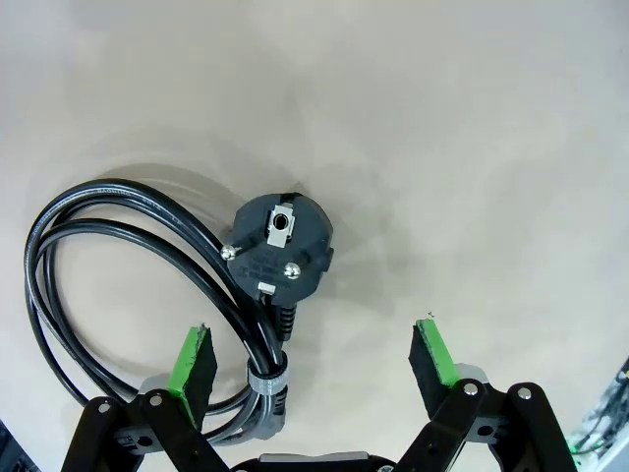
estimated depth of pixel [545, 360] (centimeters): 18.7
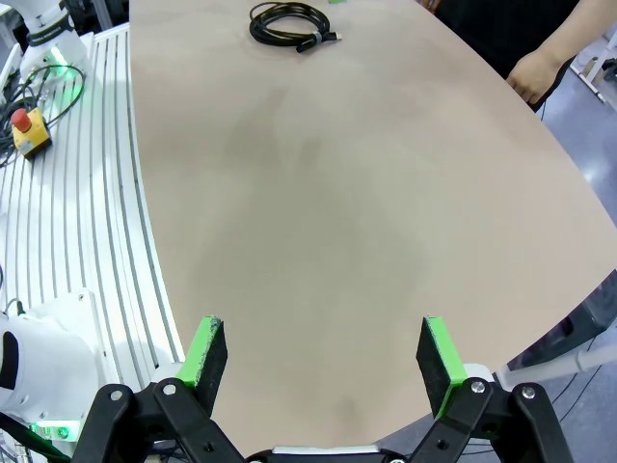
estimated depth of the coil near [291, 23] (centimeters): 53.3
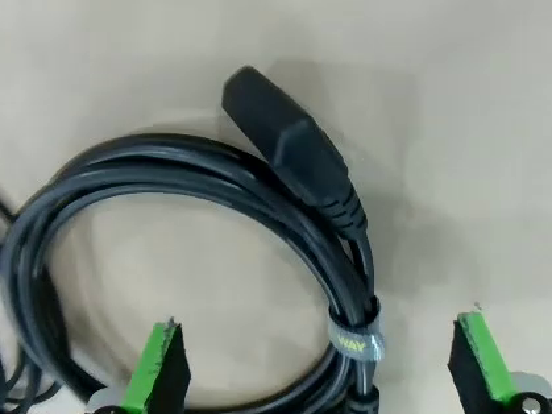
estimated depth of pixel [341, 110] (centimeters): 15.1
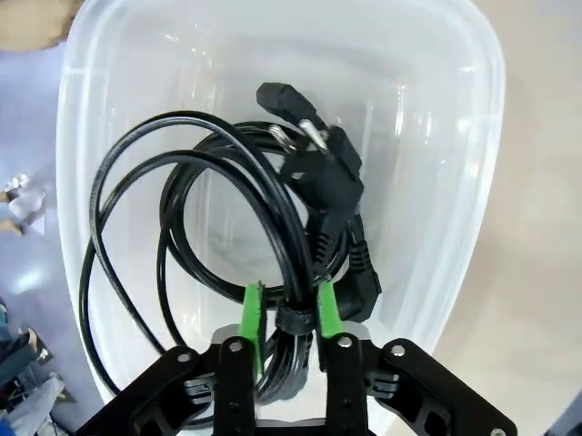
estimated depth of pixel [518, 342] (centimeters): 25.8
